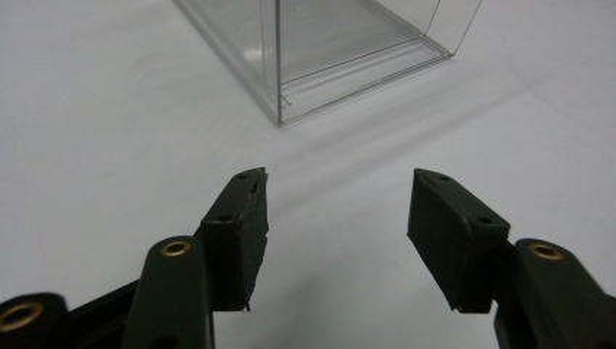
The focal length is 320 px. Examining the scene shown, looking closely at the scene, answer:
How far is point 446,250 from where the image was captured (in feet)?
0.260

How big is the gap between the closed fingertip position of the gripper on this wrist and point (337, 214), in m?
0.045

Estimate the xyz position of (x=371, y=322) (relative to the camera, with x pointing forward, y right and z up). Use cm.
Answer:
(12.7, 2.6, -6.0)

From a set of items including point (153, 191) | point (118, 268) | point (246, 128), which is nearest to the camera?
point (118, 268)

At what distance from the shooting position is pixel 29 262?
132 millimetres

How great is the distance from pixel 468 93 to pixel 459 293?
18.5 cm

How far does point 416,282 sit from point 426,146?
0.275 ft

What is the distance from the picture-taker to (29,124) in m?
0.177

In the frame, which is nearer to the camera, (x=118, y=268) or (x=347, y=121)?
(x=118, y=268)

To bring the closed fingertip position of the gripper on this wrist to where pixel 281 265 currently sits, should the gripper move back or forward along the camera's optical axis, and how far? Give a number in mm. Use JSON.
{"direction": "forward", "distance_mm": 25}

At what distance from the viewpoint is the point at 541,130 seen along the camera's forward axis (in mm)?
202

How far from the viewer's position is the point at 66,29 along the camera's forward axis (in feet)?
0.765

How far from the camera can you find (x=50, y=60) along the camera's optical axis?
0.691 feet

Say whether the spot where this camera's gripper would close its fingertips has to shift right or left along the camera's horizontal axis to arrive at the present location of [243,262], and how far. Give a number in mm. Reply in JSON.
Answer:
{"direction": "left", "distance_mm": 25}

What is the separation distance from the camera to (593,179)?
0.180m

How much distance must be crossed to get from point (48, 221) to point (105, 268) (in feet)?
0.128

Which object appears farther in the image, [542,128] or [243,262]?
[542,128]

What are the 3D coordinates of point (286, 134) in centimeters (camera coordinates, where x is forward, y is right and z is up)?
(18.5, -1.2, 2.4)

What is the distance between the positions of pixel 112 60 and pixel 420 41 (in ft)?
0.753

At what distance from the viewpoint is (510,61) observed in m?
0.248

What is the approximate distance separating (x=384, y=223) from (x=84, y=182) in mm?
151

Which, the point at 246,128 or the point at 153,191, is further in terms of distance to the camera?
the point at 246,128

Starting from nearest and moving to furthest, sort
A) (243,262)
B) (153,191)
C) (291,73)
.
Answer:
(243,262), (153,191), (291,73)

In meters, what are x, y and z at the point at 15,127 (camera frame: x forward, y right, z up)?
(0.175, -0.163, 0.027)

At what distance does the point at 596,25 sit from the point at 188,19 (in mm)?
368

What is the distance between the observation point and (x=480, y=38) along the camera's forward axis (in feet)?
0.874

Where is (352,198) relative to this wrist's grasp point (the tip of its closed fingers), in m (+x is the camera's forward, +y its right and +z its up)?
(0.048, 0.013, -0.005)
